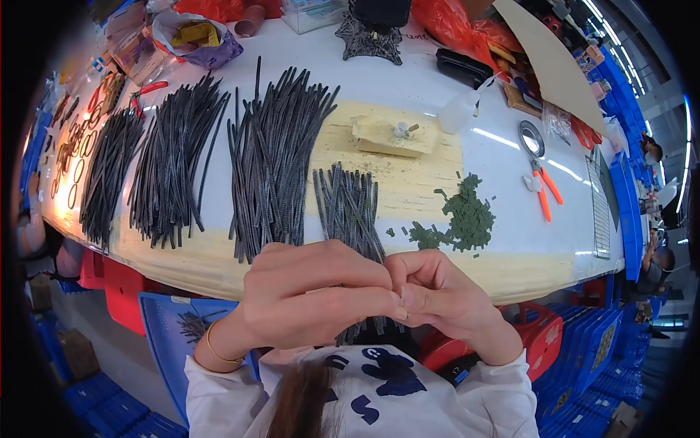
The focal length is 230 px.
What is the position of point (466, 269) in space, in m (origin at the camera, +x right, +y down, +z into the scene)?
(0.137, 0.065, 0.269)

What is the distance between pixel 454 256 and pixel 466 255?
0.019m

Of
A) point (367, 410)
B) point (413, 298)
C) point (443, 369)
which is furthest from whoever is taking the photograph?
point (443, 369)

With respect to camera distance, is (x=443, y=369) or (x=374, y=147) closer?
(x=374, y=147)

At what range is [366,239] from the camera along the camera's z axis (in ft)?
0.791

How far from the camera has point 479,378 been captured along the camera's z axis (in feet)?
0.801

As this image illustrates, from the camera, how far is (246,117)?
0.246 meters

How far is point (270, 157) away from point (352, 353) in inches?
11.60

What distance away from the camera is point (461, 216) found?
10.83 inches

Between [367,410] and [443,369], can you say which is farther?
[443,369]

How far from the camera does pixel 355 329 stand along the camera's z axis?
23.2 cm

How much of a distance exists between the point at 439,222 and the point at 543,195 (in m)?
0.236

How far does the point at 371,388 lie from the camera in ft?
0.738

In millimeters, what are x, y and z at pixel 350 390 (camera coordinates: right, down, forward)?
(-15, 206, 214)

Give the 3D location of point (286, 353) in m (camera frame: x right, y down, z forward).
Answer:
(-0.140, 0.248, 0.347)

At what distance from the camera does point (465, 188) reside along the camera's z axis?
0.284 metres

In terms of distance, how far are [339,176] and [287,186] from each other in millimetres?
59

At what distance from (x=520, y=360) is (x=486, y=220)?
222 millimetres

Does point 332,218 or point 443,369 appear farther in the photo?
point 443,369

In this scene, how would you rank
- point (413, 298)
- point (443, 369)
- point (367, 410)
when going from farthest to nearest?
point (443, 369), point (367, 410), point (413, 298)

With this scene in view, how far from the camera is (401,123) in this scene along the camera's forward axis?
0.231 m

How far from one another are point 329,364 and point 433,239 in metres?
0.215

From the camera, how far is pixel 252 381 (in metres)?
0.214
